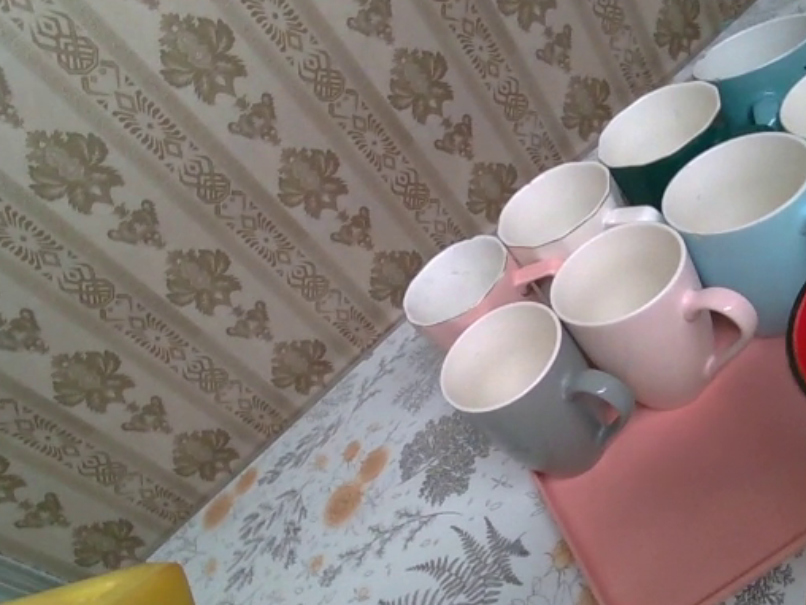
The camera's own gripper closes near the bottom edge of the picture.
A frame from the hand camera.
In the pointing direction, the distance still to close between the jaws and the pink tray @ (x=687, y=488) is 22cm.
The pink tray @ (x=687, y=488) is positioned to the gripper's right.
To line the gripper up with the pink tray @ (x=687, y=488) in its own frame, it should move 11cm right and 15cm down.
